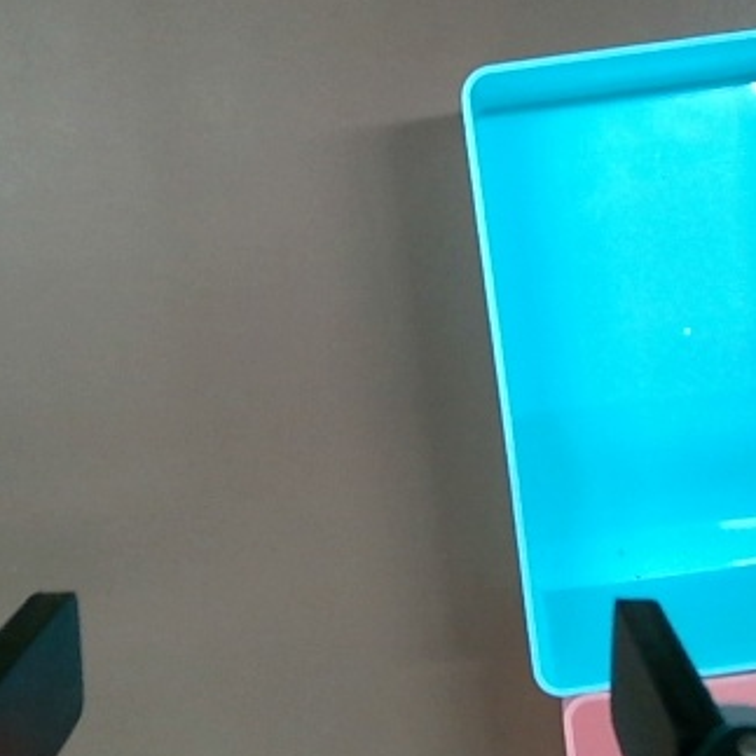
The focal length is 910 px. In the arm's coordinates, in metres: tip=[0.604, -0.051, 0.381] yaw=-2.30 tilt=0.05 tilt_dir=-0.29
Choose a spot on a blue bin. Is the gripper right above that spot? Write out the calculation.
Blue bin: pixel (729, 225)
Where the gripper would land: (405, 344)
Error right in the picture ≈ 0.194 m
Error up in the picture ≈ 0.068 m
Picture right, in the arm's axes = (cos(yaw), sin(yaw)) = (cos(-2.30), sin(-2.30)) = (-0.666, -0.746)
Picture up, in the arm's axes = (-sin(yaw), cos(yaw)) = (0.746, -0.666)
Move = error right × picture right + error up × picture up = 0.194 × (-0.666, -0.746) + 0.068 × (0.746, -0.666) = (-0.078, -0.190) m
Goal = tip + move = (0.604, -0.051) + (-0.078, -0.190) = (0.526, -0.241) m
Length of the move = √((-0.078)² + (-0.190)²) = 0.205 m
Lined up (within 0.02 m)? 0.205 ≥ 0.02, so no
